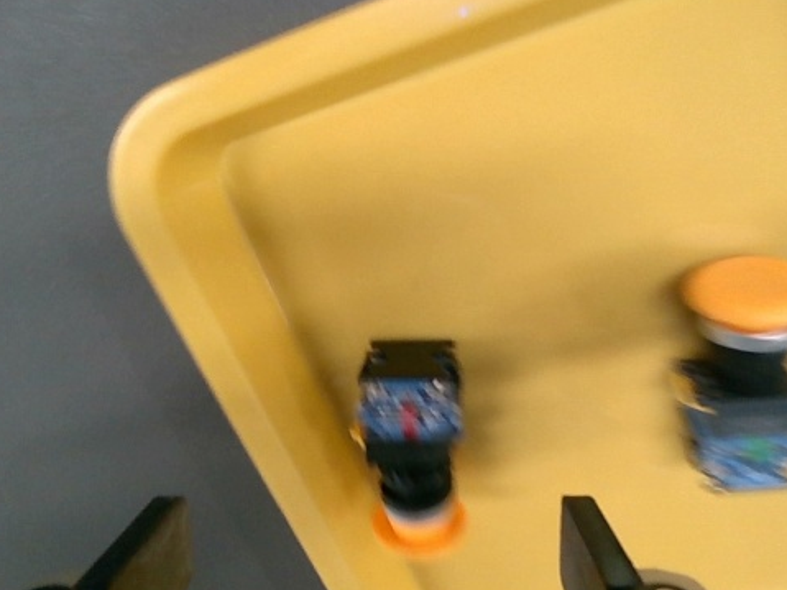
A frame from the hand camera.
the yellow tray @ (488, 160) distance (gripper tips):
12 cm
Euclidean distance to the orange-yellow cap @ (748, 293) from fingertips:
14 cm
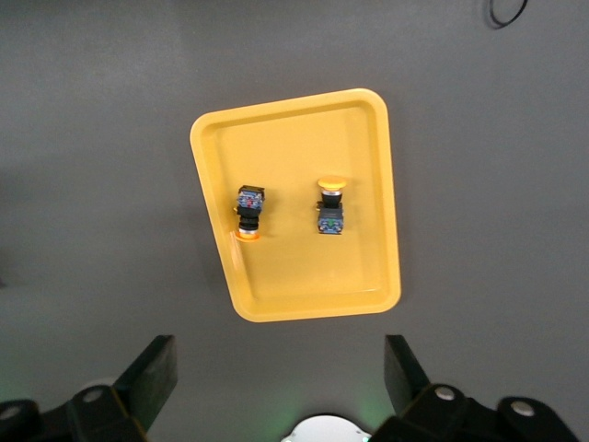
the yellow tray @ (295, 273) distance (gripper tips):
41 cm
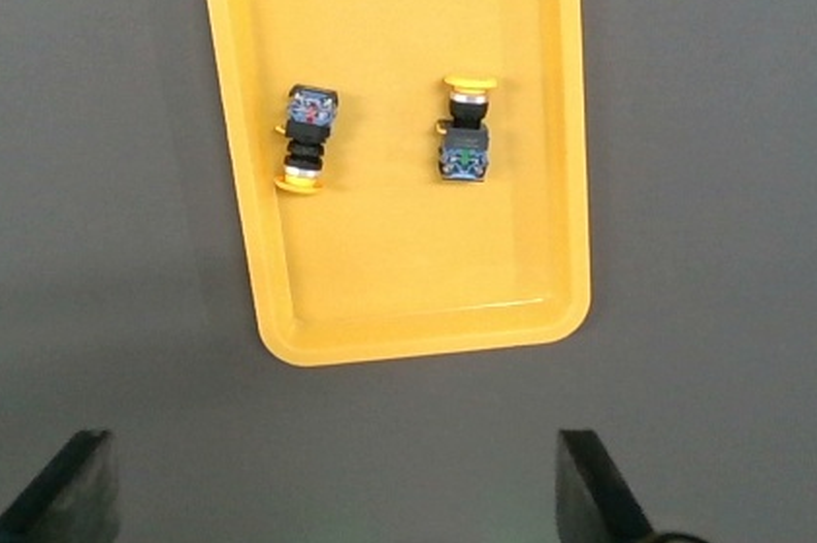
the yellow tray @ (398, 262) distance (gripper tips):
45 cm
